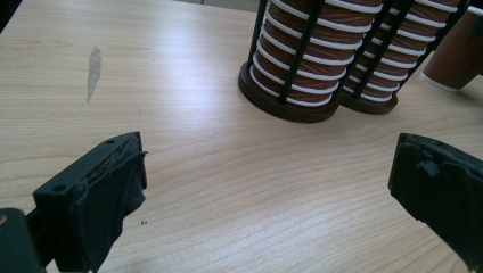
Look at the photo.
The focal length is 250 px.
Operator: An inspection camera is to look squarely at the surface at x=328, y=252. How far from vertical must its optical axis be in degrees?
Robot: approx. 0 deg
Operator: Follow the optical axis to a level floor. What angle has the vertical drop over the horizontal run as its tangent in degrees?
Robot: approx. 40 deg
